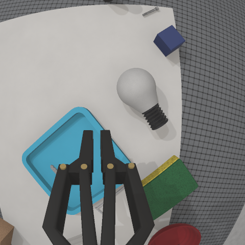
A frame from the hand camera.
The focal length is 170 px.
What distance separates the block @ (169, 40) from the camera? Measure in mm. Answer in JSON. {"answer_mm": 202}
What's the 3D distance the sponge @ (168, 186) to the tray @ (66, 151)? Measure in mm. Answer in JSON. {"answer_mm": 153}
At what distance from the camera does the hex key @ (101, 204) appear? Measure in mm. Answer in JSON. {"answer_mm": 238}
